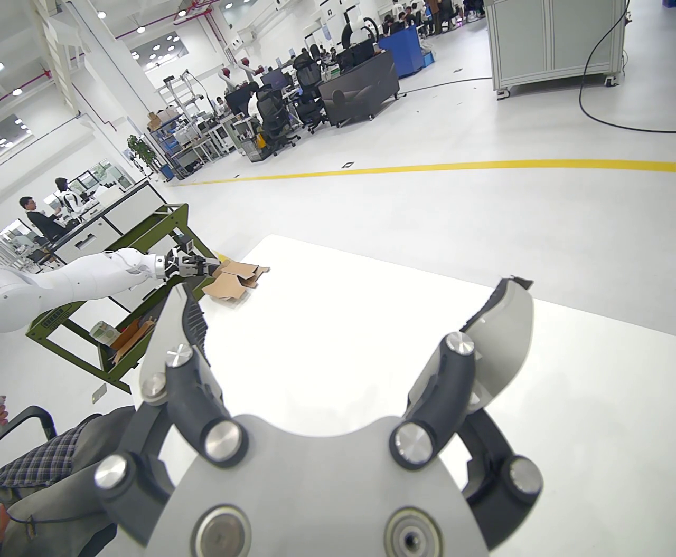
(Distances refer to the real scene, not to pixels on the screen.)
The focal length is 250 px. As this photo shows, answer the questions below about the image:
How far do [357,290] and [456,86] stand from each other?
12.177ft

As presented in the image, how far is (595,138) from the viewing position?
143.6 cm

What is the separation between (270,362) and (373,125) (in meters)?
3.377

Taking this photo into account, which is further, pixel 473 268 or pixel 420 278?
pixel 473 268

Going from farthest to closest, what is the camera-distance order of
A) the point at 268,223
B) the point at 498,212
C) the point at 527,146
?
the point at 268,223, the point at 527,146, the point at 498,212

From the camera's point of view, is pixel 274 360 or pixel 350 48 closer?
pixel 274 360

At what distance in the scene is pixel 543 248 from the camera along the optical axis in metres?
1.097

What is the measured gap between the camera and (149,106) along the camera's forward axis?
161.06 inches

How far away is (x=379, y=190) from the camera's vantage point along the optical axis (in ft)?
6.714

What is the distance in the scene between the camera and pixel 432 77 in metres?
3.605

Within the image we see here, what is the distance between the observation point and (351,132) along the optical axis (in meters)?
3.298

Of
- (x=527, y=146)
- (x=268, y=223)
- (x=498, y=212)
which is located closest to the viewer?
(x=498, y=212)

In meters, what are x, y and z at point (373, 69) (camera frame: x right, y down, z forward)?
(0.498, -2.323, 2.927)

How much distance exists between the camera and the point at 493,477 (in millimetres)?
61

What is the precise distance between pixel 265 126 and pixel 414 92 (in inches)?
85.22

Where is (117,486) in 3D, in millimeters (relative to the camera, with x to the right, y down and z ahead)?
(-49, 51, 51)

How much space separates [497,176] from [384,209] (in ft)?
2.463

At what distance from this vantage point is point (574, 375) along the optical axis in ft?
0.922

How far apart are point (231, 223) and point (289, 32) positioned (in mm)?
5058

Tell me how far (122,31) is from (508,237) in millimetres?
7383

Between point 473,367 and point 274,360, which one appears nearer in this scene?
point 473,367

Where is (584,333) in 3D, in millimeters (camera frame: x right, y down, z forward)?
(332, 92, 305)

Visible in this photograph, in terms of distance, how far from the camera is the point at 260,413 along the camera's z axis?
0.433m
